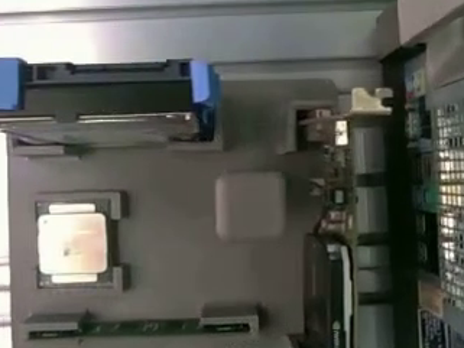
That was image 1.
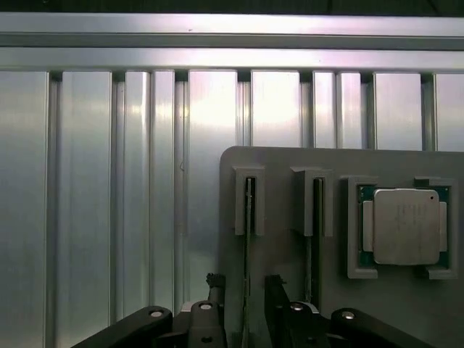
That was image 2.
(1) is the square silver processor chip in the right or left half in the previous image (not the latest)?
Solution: Left
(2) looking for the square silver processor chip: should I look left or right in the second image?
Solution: Right
